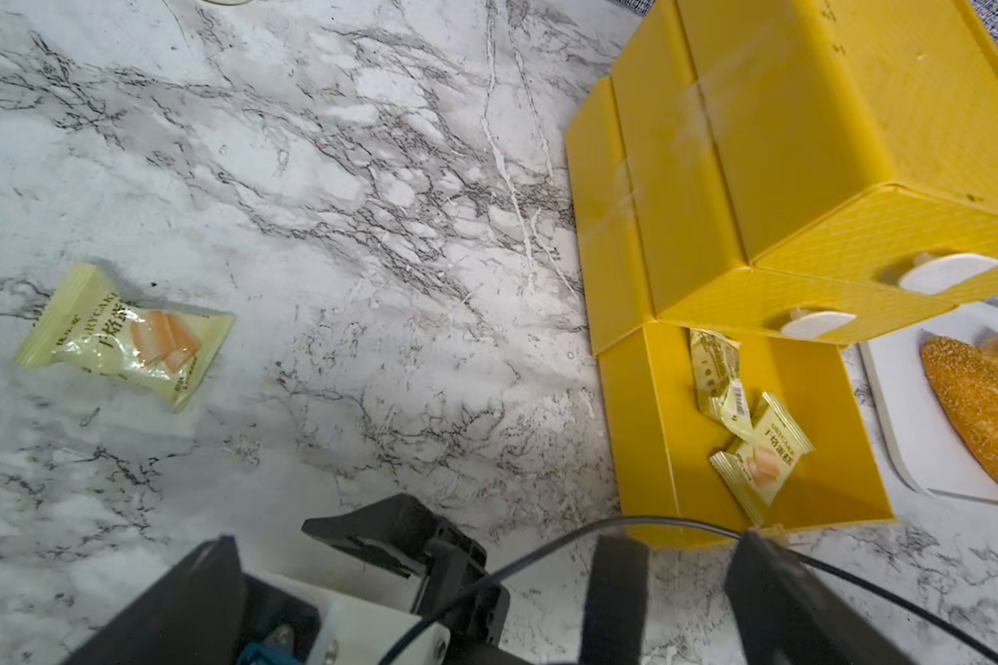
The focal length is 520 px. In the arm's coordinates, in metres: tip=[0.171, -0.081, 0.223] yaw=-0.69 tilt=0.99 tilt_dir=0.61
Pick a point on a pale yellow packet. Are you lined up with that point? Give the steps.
Pale yellow packet: at (153, 349)
Spot straight below the gripper: (323, 556)
Gap right in the image ≈ -0.097 m
Gap up in the image ≈ 0.088 m
Image right, in the arm's axes = (cos(yaw), sin(yaw)) = (cos(-0.69), sin(-0.69)) = (0.771, -0.637)
Image up, in the arm's axes = (-sin(yaw), cos(yaw)) = (0.637, 0.771)
Move = gap right * image right + gap up * image up = -0.097 * (0.771, -0.637) + 0.088 * (0.637, 0.771) = (-0.019, 0.130) m
New position = tip + move = (0.171, -0.081) + (-0.019, 0.130) = (0.152, 0.049) m
Length of the move = sqrt((-0.019)^2 + 0.130^2) = 0.131 m
Lined up (within 0.02 m)? 0.131 >= 0.02, so no
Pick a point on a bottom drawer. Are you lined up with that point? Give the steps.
Bottom drawer: at (827, 501)
Spot straight below the gripper: (323, 556)
Gap right in the image ≈ 0.363 m
Gap up in the image ≈ 0.031 m
Image right, in the arm's axes = (cos(yaw), sin(yaw)) = (cos(-0.69), sin(-0.69)) = (0.771, -0.637)
Image up, in the arm's axes = (-sin(yaw), cos(yaw)) = (0.637, 0.771)
Move = gap right * image right + gap up * image up = 0.363 * (0.771, -0.637) + 0.031 * (0.637, 0.771) = (0.300, -0.207) m
New position = tip + move = (0.171, -0.081) + (0.300, -0.207) = (0.471, -0.288) m
Length of the move = sqrt(0.300^2 + (-0.207)^2) = 0.364 m
Lined up (within 0.02 m)? 0.364 >= 0.02, so no
